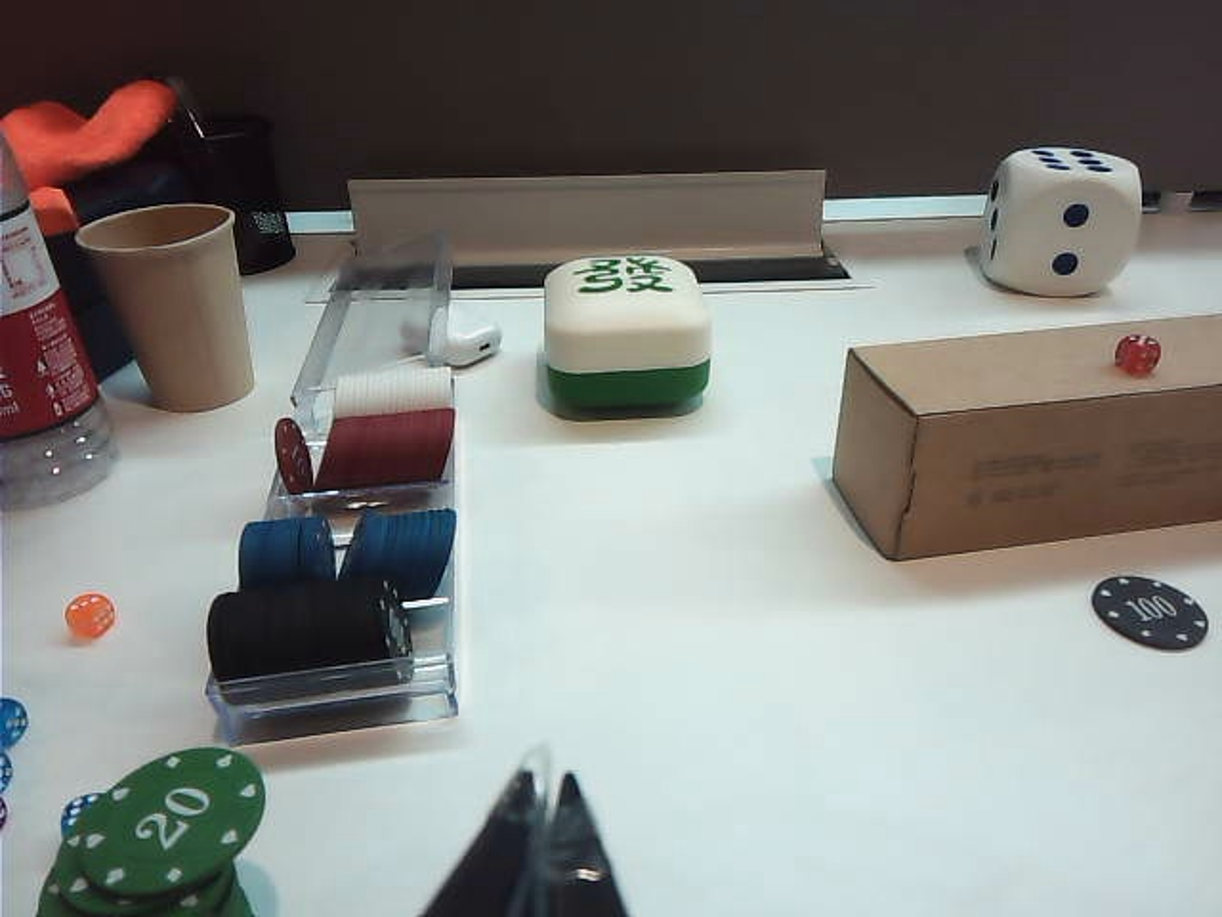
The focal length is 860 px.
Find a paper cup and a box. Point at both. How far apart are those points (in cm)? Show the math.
Paper cup: at (174, 308), depth ≈ 43.5 cm
Box: at (1041, 440), depth ≈ 33.6 cm
Difference across the image ≈ 39.1 cm
Depth difference = 43.5 − 33.6 = 9.9 cm
Total distance = √(difference across the image² + depth difference²) = √(39.1² + 9.9²) = 40.3 cm
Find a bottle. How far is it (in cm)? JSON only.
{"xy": [42, 352], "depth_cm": 36.8}
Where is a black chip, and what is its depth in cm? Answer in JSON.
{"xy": [1150, 612], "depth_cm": 32.4}
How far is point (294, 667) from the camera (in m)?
0.272
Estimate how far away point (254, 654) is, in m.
0.270
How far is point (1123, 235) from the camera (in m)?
0.566
